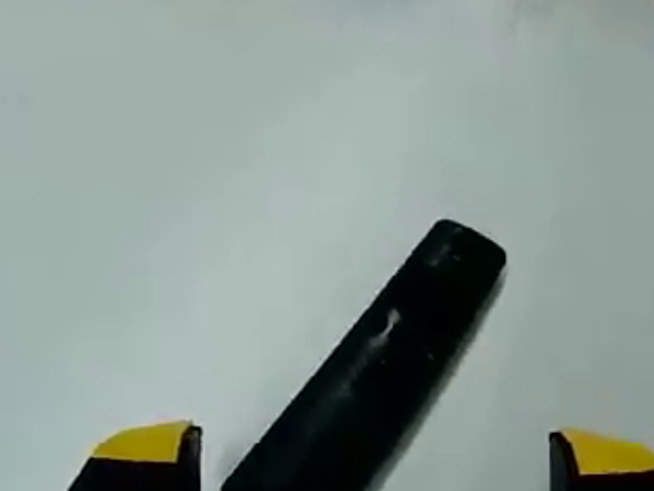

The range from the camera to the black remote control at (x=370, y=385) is 14.8 centimetres.
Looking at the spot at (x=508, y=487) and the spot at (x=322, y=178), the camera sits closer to the spot at (x=508, y=487).
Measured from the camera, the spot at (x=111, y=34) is 32.9 centimetres away.
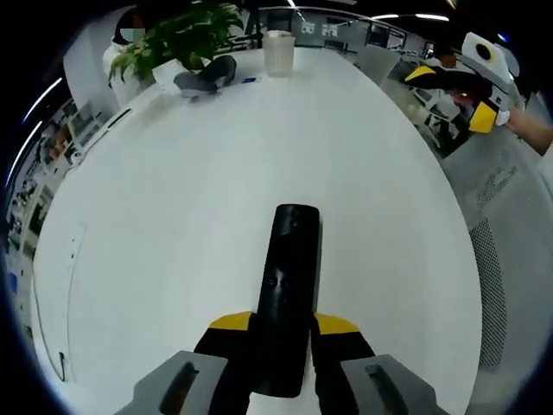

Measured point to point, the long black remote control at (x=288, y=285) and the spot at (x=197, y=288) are 7.9 centimetres apart.
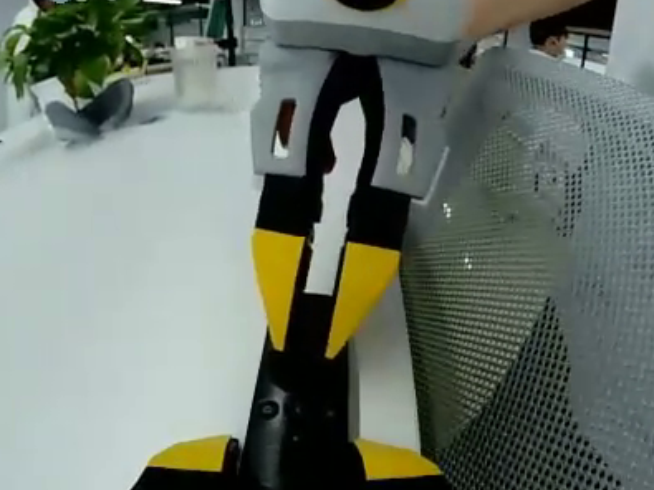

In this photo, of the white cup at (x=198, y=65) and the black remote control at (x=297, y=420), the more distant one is the white cup.
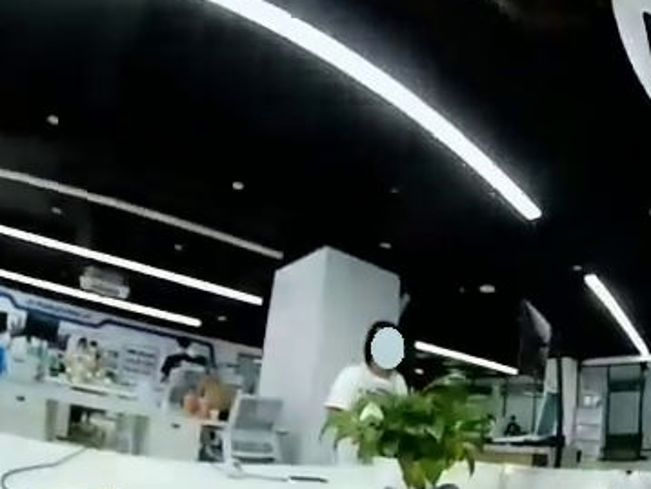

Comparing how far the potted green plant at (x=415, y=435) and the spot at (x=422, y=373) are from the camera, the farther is the spot at (x=422, y=373).
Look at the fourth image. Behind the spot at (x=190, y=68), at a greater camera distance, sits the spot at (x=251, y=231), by 157.6 centimetres.
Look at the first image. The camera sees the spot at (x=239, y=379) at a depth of 16.1 centimetres.
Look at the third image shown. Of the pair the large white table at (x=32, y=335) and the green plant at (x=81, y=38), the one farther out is the green plant.
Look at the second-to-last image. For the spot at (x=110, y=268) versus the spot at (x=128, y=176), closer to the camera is the spot at (x=110, y=268).
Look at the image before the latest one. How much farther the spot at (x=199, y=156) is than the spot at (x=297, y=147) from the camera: 25.4 centimetres.
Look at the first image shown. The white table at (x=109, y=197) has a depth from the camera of 21.4 centimetres.
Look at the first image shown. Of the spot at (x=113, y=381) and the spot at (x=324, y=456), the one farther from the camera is the spot at (x=113, y=381).
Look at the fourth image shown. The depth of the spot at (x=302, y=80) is 205.5 centimetres.
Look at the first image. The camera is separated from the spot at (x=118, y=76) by 28.5 centimetres.
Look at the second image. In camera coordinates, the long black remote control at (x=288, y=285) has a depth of 11.0 centimetres.
